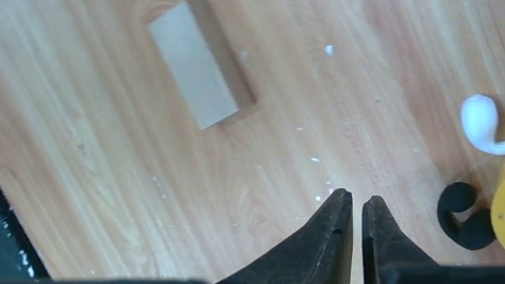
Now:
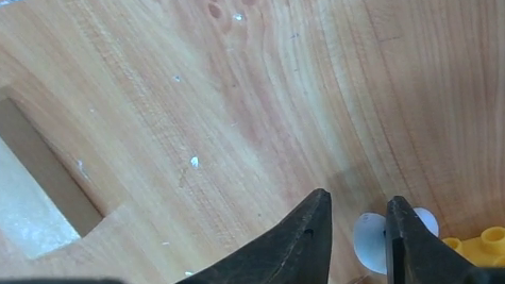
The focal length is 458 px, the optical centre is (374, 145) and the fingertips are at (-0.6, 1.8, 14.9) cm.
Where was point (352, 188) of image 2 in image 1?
[461, 74]
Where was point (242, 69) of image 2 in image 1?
out of view
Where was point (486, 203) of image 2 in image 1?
out of view
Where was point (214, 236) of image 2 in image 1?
[338, 122]
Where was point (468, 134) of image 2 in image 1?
out of view
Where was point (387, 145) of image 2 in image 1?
[495, 29]
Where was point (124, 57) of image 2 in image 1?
out of view
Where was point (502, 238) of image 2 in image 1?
out of view
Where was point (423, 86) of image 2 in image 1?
out of view
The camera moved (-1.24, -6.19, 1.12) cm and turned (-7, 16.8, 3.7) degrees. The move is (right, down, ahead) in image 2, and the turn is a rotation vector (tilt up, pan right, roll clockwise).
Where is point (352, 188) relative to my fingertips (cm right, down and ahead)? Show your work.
Match in image 1: (461, 74)
Lens distortion: small
Without the rotation = (461, 74) rotated by (7, -16.8, -3.7) degrees = (319, 15)
Shift in y = 15 - 188 = -173 px
Pixels from centre = 15 - 145 = -130 px
Depth = (focal length * move down - pixels from centre * move ahead) / shift = (458 * (-6.19) - (-130) * 1.12) / (-173) = (-2835.02 - (-145.6)) / (-173) = -2689.42 / (-173) = 15.5 cm
Right of the camera = (x - centre x) * depth / focal length = (352 - 374) * 15.5 / 458 = -0.7 cm
Down from the camera = (y - centre y) * depth / focal length = (188 - 145) * 15.5 / 458 = 1.5 cm
From the fingertips = (right, down, depth) - fingertips = (-0.7, 1.5, 15.5) - (-0.6, 1.8, 14.9) = (-0.1, -0.3, 0.6) cm
Between the fingers? maybe
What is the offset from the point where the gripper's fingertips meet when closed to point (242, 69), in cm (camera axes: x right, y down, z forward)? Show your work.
Match in image 1: out of view, so can't triangulate
Depth by eye ~ 14.0 cm
Right of the camera = (x - centre x) * depth / focal length = (242 - 374) * 14.0 / 458 = -4.0 cm
Down from the camera = (y - centre y) * depth / focal length = (69 - 145) * 14.0 / 458 = -2.3 cm
From the fingertips = (right, down, depth) - fingertips = (-4.0, -2.3, 14.0) - (-0.6, 1.8, 14.9) = (-3.4, -4.1, -0.9) cm
Between the fingers? no
